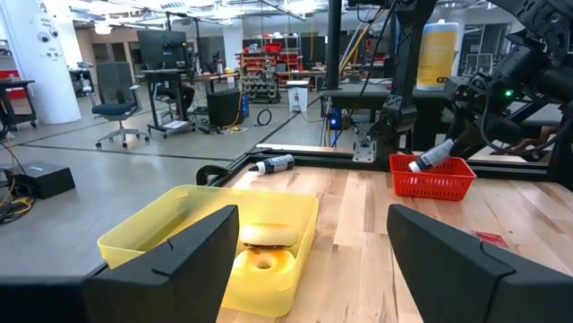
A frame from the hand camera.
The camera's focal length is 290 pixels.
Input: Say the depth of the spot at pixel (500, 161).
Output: Roughly 704 mm from the viewpoint.
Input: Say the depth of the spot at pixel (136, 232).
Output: Roughly 403 mm from the viewpoint.
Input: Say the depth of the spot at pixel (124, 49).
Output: Roughly 5405 mm from the viewpoint.
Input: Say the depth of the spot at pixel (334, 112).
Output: Roughly 1118 mm from the viewpoint.
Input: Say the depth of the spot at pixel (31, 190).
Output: Roughly 2621 mm from the viewpoint.
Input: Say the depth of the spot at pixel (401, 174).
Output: Roughly 562 mm from the viewpoint.
